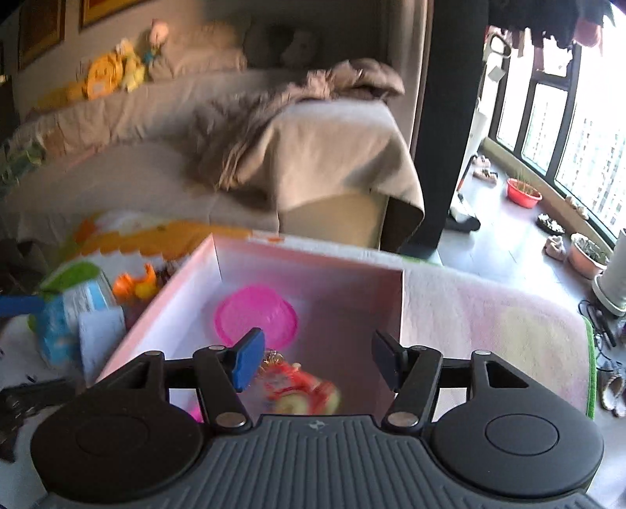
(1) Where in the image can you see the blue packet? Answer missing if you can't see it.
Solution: (74, 309)
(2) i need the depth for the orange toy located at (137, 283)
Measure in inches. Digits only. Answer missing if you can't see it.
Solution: 10.8
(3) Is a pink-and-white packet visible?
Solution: no
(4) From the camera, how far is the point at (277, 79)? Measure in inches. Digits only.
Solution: 37.6
